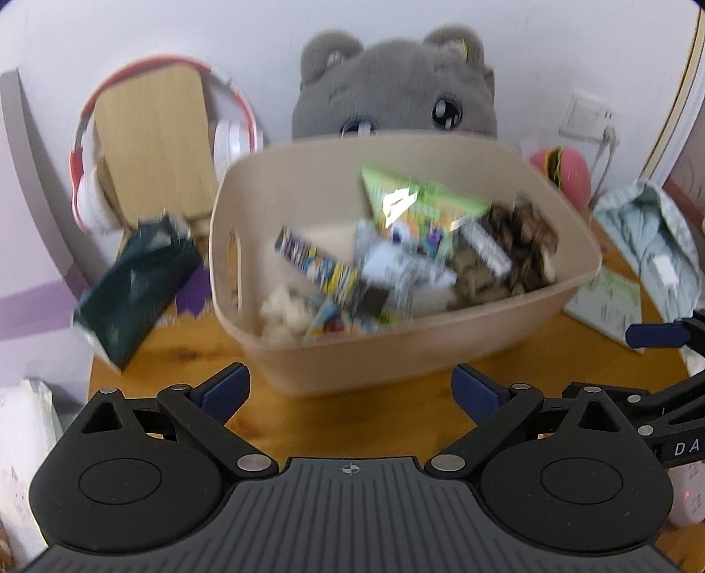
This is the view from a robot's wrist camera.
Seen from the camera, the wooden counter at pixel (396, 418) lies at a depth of 26 cm.
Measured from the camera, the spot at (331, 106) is 31 cm away.
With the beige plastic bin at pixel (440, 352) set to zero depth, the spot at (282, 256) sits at 12 cm.
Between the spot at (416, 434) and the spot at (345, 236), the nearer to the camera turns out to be the spot at (416, 434).
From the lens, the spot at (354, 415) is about 26 cm away.
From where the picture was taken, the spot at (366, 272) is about 26 cm away.
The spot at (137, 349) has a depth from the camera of 29 cm.
